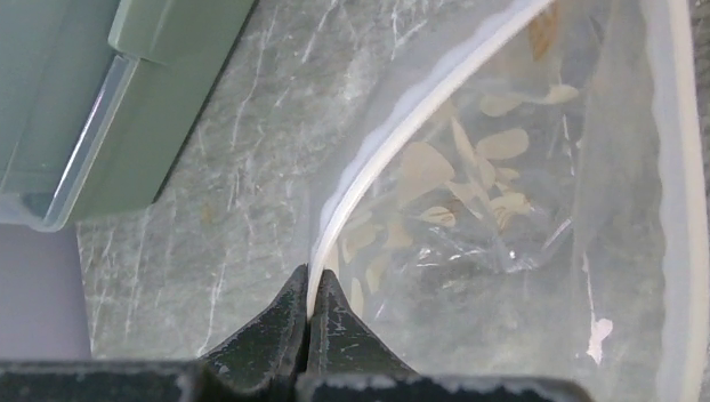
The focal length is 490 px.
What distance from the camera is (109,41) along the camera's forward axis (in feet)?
1.075

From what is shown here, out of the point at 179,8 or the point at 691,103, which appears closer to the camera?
the point at 691,103

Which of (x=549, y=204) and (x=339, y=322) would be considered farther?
(x=549, y=204)

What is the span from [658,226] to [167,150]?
39.6 centimetres

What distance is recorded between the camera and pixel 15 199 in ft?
1.181

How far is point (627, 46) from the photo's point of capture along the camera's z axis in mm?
328

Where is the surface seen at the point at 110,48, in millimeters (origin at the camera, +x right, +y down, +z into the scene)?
(-177, -110, 351)

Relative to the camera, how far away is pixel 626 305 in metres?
0.329

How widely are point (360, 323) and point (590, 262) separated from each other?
289mm

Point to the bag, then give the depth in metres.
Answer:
(494,203), 0.354 metres

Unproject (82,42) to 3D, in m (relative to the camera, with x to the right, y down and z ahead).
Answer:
(-0.187, -0.109, 0.334)

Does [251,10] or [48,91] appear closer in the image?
[48,91]

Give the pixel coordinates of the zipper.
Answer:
(392, 135)

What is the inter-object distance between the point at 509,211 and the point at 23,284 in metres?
0.476

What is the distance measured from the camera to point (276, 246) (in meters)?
0.435

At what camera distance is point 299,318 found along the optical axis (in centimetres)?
10.1

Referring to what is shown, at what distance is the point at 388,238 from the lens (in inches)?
15.13

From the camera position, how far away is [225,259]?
45.7cm

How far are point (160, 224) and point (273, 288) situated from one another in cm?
14.4
